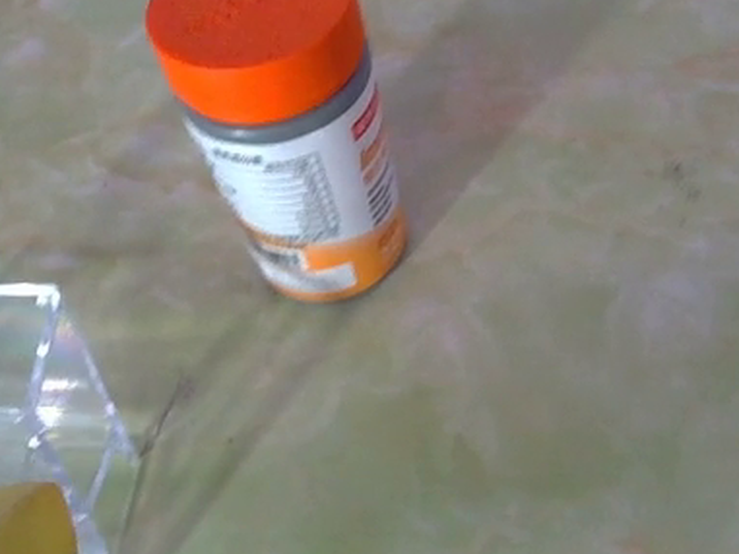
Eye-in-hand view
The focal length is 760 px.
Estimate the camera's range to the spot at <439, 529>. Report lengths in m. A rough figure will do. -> 0.21 m.
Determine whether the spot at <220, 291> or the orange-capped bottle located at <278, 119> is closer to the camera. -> The orange-capped bottle located at <278, 119>.
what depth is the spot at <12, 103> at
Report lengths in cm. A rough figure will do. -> 34 cm.
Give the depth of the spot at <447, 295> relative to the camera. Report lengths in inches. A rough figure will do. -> 10 in.
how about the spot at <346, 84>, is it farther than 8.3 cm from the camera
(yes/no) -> Yes.
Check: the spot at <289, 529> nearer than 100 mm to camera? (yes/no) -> No.
